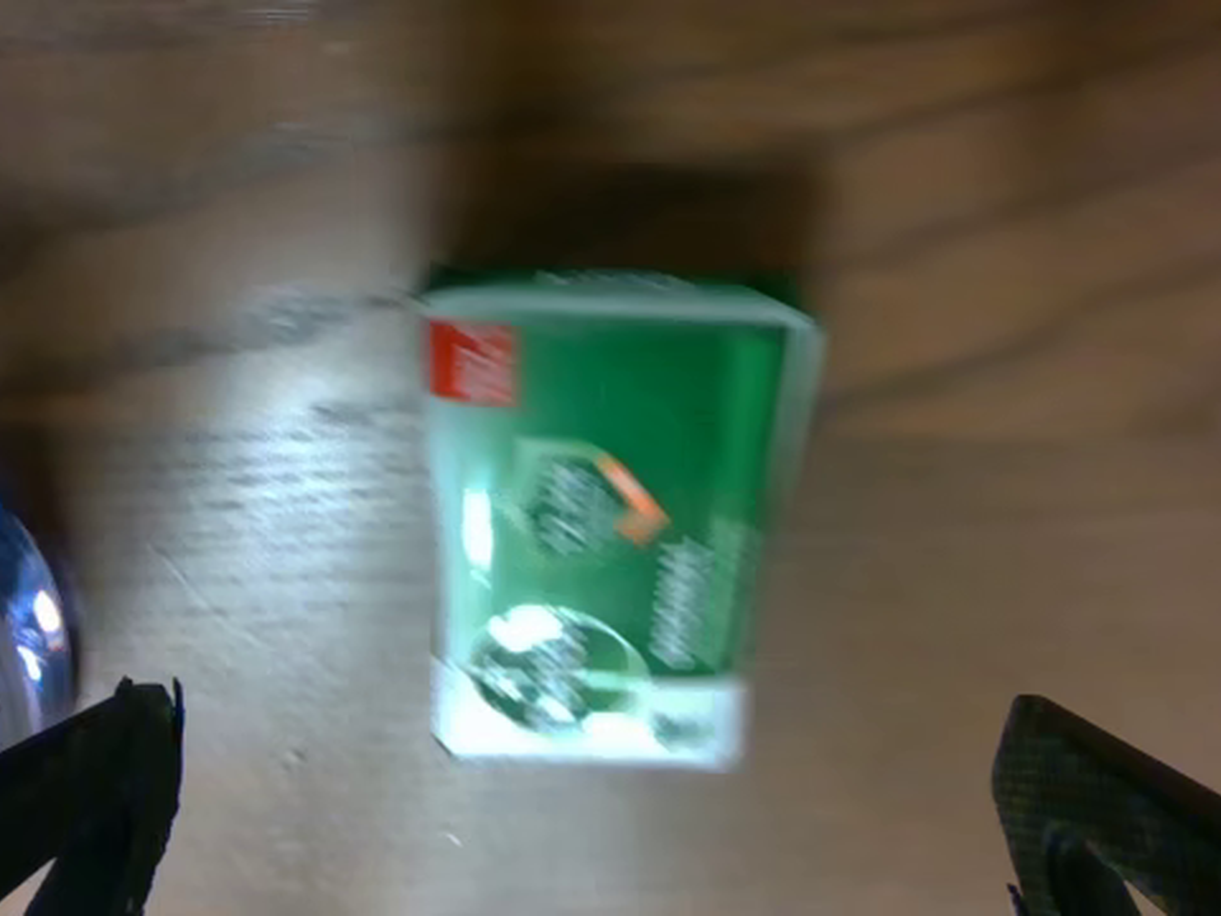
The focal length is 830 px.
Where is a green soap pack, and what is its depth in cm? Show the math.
Pixel: (624, 380)
Edges: (435, 511), (766, 523)
Size in the image = √((766 - 435)² + (523 - 511)²) = 331 px
Actual size ≈ 5.0 cm
Distance = focal length × actual size / size in the image = 830 × 5.0 / 331 = 12.5 cm
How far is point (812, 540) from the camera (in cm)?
16.0
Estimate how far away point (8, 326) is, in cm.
13.8
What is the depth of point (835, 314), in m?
0.138
